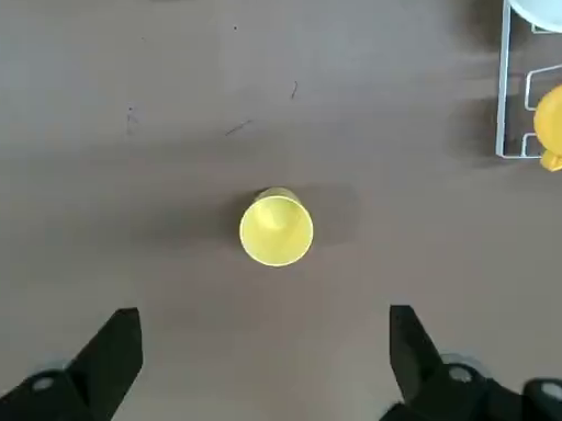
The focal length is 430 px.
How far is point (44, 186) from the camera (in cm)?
51.2
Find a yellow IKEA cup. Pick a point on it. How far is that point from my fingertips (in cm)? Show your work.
Where the fingertips would meet: at (269, 308), depth ≈ 15.6 cm
Yellow IKEA cup: at (277, 224), depth ≈ 47.2 cm
Ahead = object depth − fingertip depth = 47.2 − 15.6 = 31.6 cm
Right of the fingertips ≈ -0.8 cm
Down from the fingertips ≈ 1.7 cm
Total distance = √(ahead² + right² + down²) = √(31.6² + (-0.8)² + 1.7²) = 31.7 cm
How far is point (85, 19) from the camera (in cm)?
47.8
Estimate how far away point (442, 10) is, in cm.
48.2
